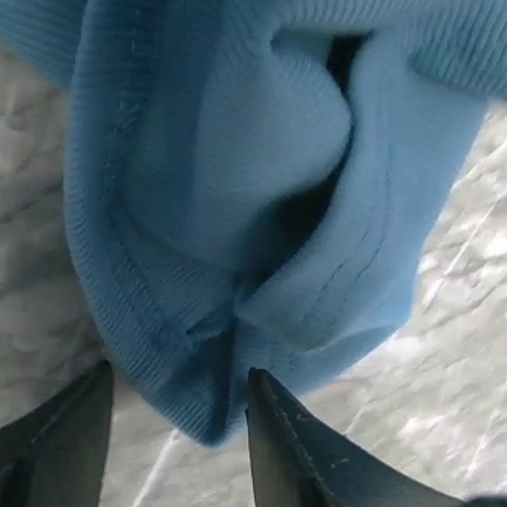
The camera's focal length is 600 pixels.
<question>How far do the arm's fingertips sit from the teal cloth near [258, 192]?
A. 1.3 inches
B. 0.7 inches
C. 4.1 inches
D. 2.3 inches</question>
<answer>D</answer>
